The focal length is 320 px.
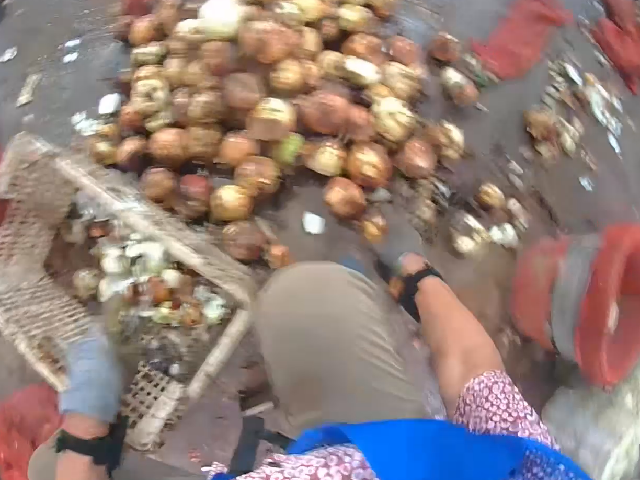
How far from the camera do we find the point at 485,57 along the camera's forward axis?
70.5 cm

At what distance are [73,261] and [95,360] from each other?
19.26 inches

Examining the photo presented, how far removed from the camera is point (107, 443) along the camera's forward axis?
0.271 m

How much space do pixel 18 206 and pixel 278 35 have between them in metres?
0.617

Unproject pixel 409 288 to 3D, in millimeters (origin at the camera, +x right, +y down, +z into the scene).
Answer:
(150, 79, 515)

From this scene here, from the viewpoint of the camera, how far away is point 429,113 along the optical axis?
2.236ft

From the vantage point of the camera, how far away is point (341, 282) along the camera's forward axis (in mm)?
268

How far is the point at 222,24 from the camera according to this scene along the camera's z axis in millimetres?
476

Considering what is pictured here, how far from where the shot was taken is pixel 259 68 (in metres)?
0.545

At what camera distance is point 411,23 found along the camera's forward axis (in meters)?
0.704

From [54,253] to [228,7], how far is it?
27.44 inches

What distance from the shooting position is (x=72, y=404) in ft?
0.749

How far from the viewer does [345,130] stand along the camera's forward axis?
0.609 metres

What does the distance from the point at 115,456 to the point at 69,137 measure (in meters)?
0.787

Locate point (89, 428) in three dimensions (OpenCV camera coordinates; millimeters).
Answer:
(-230, 204, 228)

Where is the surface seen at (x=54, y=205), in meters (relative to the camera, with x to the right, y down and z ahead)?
(-0.590, -0.079, 0.536)
